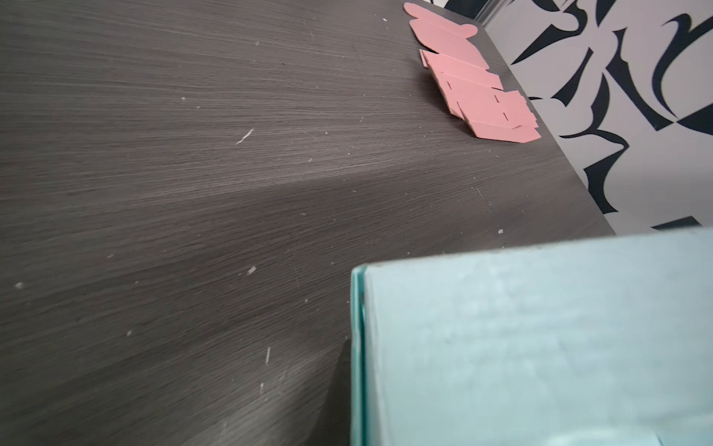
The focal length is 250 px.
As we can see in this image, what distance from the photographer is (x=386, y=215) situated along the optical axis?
10.60 inches

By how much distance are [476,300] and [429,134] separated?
334 millimetres

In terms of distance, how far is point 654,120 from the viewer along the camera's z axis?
0.502 m

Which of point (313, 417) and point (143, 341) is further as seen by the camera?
point (313, 417)

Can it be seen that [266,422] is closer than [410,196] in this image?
Yes

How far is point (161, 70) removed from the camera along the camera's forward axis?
21.8 centimetres

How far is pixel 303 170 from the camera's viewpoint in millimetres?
244

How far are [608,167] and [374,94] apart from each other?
59.2 centimetres

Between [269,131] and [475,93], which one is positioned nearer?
[269,131]

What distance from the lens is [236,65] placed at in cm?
25.7

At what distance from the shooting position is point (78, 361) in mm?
135

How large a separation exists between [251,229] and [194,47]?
183 millimetres

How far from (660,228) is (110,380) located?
33.60 inches

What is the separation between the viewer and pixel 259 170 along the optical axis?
223mm

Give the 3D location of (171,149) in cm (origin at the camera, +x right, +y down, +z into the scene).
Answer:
(-15.4, -4.6, 19.7)

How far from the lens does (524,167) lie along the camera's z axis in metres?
0.459

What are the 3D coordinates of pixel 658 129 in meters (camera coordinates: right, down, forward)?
(0.589, -0.155, 0.499)
